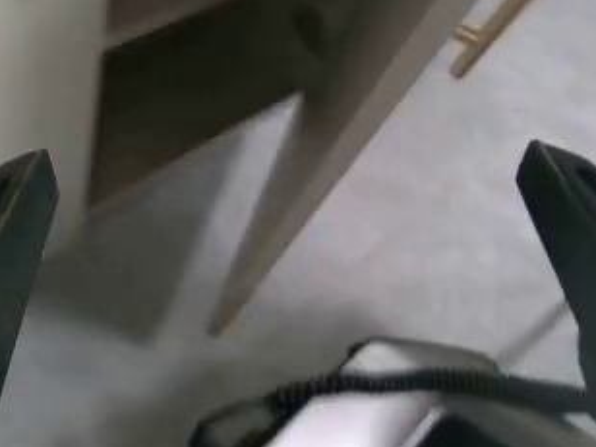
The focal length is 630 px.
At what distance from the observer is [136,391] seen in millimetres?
762

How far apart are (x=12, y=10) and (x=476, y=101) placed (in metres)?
0.998

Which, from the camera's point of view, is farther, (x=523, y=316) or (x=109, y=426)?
(x=523, y=316)

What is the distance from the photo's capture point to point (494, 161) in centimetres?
115.8

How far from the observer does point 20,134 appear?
0.456 meters

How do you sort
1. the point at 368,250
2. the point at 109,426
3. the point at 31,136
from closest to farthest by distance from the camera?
the point at 31,136 < the point at 109,426 < the point at 368,250

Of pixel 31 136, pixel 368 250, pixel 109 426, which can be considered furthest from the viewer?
pixel 368 250

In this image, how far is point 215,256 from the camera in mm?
879

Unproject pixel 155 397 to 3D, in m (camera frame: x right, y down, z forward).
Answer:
(-0.176, 0.213, 0.770)

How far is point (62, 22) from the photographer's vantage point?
0.391 m

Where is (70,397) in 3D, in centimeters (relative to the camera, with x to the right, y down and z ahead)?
(-26.8, 20.5, 72.9)

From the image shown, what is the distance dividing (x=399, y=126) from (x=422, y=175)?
9.9 cm

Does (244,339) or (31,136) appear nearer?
(31,136)

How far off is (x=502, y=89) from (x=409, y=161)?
0.302 metres

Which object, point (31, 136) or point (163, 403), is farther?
point (163, 403)

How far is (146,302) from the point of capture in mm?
813

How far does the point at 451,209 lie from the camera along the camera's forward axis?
1.070 m

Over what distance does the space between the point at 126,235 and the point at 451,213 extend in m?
0.535

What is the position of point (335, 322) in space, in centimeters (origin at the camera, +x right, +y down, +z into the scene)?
(5.1, 13.9, 90.9)

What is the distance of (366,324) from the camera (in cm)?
92.6

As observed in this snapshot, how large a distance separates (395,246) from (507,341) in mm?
224

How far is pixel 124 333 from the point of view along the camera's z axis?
785 millimetres

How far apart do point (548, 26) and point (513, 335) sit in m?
0.725
